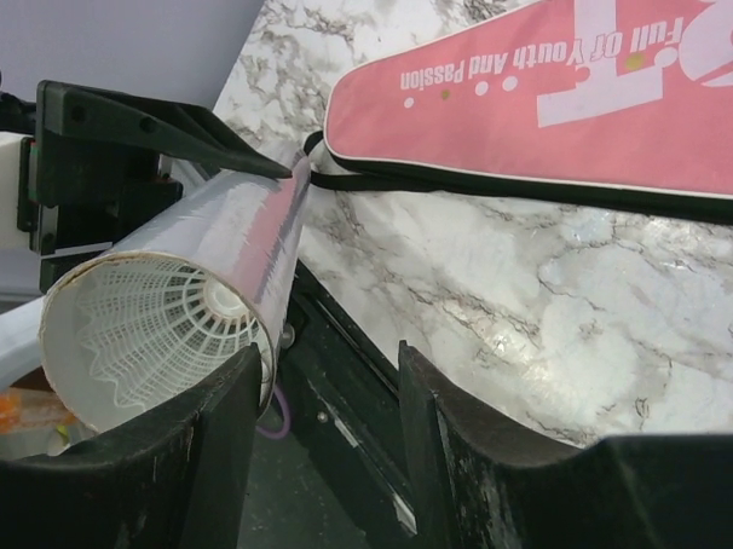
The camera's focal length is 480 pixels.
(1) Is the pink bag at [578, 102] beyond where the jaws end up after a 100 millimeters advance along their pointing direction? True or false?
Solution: true
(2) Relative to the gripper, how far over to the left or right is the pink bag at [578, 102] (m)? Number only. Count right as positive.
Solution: +0.179
